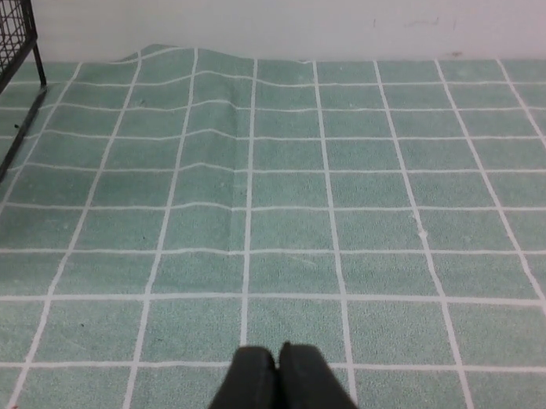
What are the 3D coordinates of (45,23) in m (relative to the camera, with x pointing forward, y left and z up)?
(0.558, 0.178, 0.142)

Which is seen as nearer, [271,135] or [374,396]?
[374,396]

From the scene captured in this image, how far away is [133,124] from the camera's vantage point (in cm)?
49.0

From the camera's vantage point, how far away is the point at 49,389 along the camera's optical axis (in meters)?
0.306

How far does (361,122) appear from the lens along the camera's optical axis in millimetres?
490

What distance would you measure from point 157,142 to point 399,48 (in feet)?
0.711

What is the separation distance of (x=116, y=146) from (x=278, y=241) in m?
0.145

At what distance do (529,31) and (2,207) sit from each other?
15.95 inches

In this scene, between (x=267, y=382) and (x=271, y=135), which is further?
(x=271, y=135)

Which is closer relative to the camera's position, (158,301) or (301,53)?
(158,301)

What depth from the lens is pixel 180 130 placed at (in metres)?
0.482

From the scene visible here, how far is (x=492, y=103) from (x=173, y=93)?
229 mm

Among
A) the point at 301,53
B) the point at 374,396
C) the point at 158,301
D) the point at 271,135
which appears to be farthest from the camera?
the point at 301,53

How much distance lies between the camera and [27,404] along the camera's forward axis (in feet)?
0.981

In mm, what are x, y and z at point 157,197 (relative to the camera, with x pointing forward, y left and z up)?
(420, 69, 4)

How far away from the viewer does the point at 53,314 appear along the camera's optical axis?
34.1cm

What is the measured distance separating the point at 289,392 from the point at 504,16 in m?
0.513

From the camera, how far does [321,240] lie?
388 millimetres

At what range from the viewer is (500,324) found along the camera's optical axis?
338 millimetres

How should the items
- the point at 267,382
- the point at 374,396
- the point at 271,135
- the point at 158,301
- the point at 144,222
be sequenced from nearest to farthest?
the point at 267,382, the point at 374,396, the point at 158,301, the point at 144,222, the point at 271,135

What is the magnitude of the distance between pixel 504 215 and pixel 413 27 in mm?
208

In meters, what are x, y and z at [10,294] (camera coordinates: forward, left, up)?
(0.353, 0.131, -0.045)

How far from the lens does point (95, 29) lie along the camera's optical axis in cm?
56.0
